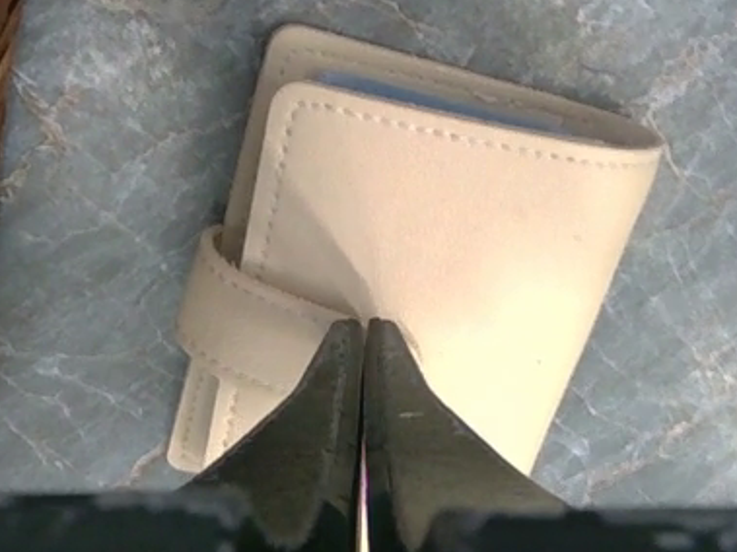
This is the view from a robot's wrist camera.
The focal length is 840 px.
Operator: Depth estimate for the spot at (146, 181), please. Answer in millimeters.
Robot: Approx. 162 millimeters.
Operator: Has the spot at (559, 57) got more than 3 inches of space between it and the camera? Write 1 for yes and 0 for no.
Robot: 1
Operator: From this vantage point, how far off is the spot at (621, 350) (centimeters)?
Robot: Approx. 19.2 centimeters.
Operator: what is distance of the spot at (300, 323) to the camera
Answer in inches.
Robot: Approx. 6.0 inches.
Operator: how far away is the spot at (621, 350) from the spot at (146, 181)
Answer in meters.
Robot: Approx. 0.111 meters.
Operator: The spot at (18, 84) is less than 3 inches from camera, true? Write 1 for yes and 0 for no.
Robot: 0
